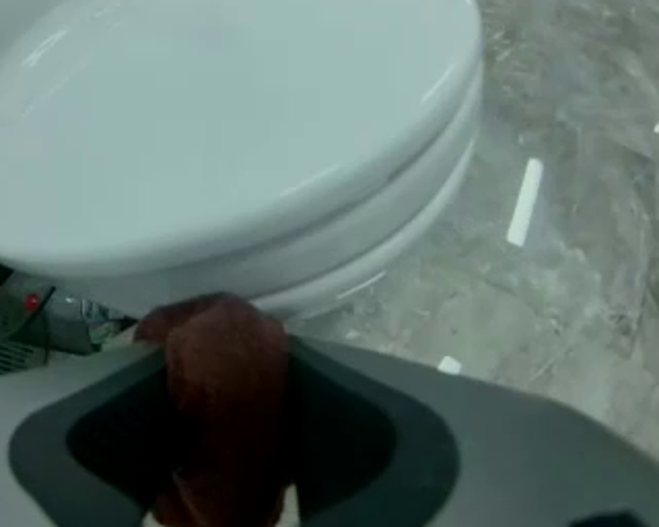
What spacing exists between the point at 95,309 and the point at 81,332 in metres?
0.077

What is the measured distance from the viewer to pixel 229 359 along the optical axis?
0.089 metres

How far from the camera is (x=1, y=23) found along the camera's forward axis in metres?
0.174

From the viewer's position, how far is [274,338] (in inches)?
3.85

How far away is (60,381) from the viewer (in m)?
0.061

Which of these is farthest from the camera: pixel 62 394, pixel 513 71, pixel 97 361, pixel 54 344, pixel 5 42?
pixel 513 71

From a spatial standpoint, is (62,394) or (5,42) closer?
(62,394)

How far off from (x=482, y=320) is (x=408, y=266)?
13.9 cm

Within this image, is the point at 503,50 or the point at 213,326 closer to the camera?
the point at 213,326

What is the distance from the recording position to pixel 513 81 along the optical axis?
2.060 ft

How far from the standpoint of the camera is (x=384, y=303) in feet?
1.653

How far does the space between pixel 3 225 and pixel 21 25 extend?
435 millimetres

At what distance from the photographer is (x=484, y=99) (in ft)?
2.025

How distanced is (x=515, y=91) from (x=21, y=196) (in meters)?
0.840

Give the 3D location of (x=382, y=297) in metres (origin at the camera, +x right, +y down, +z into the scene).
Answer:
(0.081, 0.053, 0.508)

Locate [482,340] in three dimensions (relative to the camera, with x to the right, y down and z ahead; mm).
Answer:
(227, 118, 475)

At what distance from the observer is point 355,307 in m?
0.504
